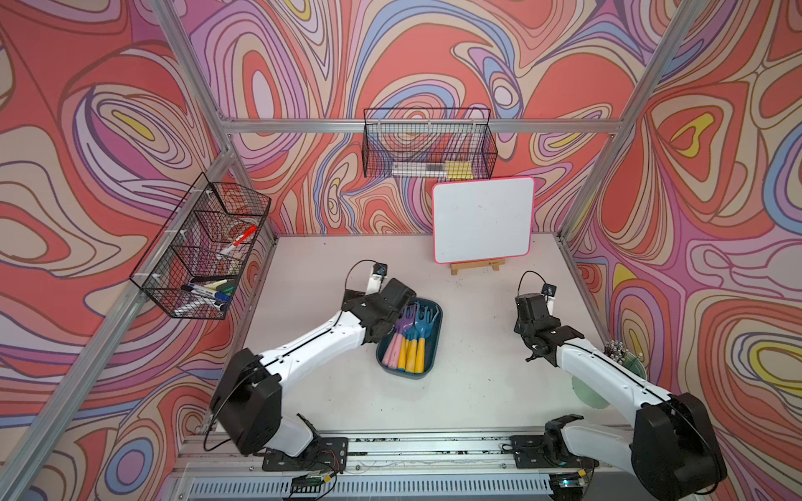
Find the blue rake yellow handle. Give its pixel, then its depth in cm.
(424, 324), 90.8 cm
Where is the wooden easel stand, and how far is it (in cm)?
(454, 267), 107.8 cm
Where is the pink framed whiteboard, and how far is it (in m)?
(480, 219), 1.036 m
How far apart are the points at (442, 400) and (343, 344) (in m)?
0.434
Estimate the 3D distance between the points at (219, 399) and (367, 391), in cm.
48.0
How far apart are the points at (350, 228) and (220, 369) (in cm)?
65.6
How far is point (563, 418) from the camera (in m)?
0.690
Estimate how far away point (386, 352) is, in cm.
86.9
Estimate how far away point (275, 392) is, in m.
0.412
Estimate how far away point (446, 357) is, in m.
0.908
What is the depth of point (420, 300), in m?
0.958
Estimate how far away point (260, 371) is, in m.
0.474
